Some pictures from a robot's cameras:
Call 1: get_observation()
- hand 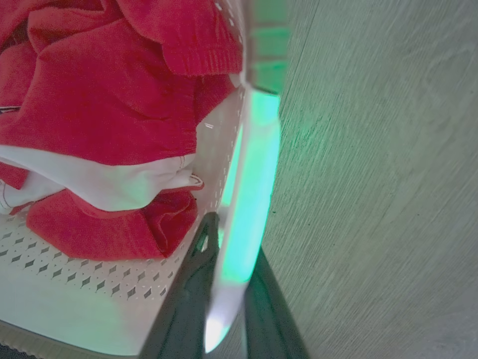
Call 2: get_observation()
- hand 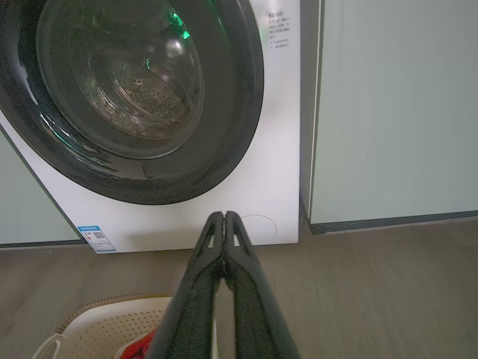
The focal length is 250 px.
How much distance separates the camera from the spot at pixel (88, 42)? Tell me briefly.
Close to 0.387 metres.
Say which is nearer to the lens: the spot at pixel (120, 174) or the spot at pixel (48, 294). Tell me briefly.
The spot at pixel (120, 174) is nearer.
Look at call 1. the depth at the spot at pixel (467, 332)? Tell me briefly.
Depth: 0.264 metres.
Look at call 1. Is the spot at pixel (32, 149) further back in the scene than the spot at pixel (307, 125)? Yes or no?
No.
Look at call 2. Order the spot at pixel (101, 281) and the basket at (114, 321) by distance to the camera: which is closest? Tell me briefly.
The basket at (114, 321) is nearer.
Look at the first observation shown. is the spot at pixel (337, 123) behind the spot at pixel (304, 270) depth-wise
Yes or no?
No.
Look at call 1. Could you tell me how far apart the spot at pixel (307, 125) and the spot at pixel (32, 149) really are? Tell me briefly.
Straight line: 0.200 metres.
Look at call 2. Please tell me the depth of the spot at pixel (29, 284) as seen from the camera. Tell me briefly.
The depth is 0.693 metres.
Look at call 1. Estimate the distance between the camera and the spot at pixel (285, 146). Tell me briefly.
0.226 metres, roughly.
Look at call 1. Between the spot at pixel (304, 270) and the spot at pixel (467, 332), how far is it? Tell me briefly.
It's about 0.186 metres.
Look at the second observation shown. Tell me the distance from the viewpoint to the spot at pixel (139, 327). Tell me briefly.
I'd estimate 0.476 metres.
